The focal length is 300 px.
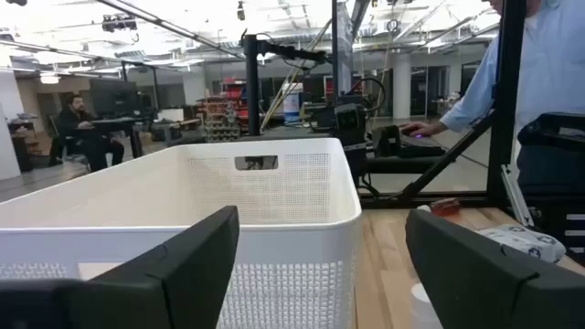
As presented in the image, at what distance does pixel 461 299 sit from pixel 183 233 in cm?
7.5

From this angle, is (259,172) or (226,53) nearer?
(259,172)

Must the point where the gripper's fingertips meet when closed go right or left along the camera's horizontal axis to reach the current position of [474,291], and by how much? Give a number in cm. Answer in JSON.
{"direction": "right", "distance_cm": 3.3}

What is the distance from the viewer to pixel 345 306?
192mm

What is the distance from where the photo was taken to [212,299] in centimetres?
8.2

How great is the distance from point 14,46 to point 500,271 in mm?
6037

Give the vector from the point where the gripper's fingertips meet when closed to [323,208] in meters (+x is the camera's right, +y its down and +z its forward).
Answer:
(0.039, 0.054, 0.411)

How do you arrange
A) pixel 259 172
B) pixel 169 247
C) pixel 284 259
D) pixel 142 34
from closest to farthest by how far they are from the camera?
pixel 169 247, pixel 284 259, pixel 259 172, pixel 142 34

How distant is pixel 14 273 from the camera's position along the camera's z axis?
7.74 inches

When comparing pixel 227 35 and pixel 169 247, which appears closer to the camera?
pixel 169 247

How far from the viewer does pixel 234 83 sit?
4.214m

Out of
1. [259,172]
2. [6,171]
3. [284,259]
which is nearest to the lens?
[284,259]

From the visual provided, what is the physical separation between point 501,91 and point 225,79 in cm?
430.3

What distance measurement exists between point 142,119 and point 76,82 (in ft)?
5.270

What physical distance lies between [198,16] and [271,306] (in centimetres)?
496.1

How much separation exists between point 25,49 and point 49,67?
333 millimetres

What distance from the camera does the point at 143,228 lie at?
175mm

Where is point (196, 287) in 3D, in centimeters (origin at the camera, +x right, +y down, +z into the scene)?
(-2.4, 2.9, 7.2)

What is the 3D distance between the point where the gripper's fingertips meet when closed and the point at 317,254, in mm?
76

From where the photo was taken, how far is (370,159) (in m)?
0.767

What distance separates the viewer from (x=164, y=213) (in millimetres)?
462

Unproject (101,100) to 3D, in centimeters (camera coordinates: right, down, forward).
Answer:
(-224.9, -77.8, 340.0)

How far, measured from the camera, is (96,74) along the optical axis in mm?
4487

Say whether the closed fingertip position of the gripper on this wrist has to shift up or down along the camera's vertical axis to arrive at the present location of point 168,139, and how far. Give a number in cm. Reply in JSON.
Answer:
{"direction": "up", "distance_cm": 37.3}

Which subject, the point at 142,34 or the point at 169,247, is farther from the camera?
the point at 142,34

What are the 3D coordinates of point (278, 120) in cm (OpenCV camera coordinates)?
(-8.4, -23.6, 148.8)

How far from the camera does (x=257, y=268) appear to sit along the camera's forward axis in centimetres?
18.3
